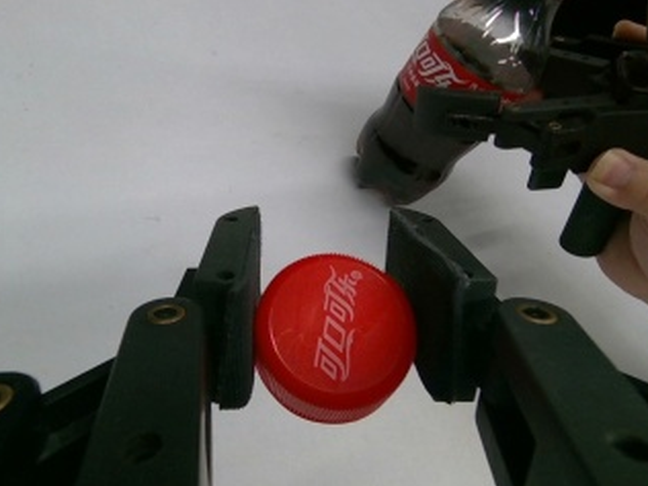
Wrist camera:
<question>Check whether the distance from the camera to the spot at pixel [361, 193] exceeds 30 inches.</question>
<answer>no</answer>
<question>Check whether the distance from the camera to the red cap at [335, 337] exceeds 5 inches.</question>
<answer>no</answer>
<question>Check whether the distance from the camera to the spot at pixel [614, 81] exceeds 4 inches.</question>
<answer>yes</answer>
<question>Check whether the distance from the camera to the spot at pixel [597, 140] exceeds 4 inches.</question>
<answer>yes</answer>
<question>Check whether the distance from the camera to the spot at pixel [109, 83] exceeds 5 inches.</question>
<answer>yes</answer>
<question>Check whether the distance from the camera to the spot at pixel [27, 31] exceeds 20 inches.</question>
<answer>no</answer>
